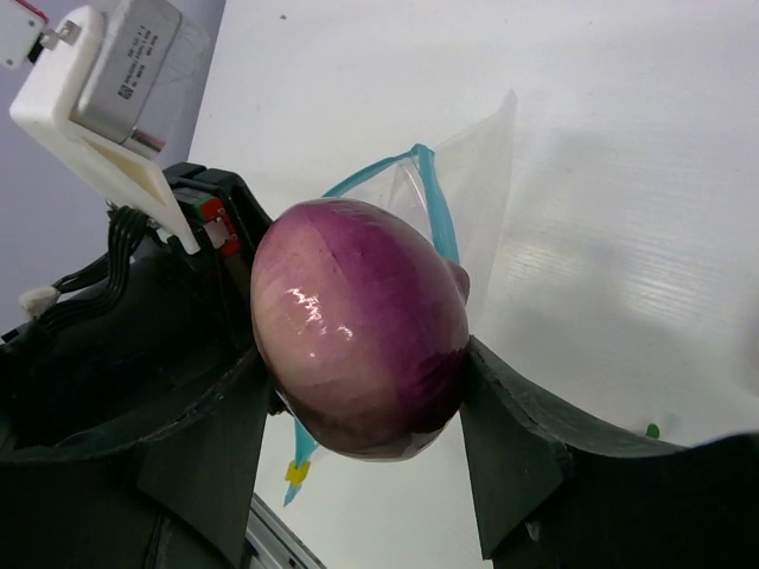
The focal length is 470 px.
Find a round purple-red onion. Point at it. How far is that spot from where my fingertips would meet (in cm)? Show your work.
Where the fingertips would meet: pixel (365, 348), depth: about 14.9 cm
Round purple-red onion: pixel (359, 305), depth: about 11.4 cm
Ahead = object depth - fingertip depth = 11.4 - 14.9 = -3.5 cm
Right of the fingertips: about 0.0 cm
Down from the fingertips: about -1.5 cm
Distance = sqrt(ahead^2 + right^2 + down^2) = sqrt((-3.5)^2 + 0.0^2 + (-1.5)^2) = 3.8 cm
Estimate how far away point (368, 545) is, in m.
0.390
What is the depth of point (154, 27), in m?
0.135
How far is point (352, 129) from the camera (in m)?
0.461
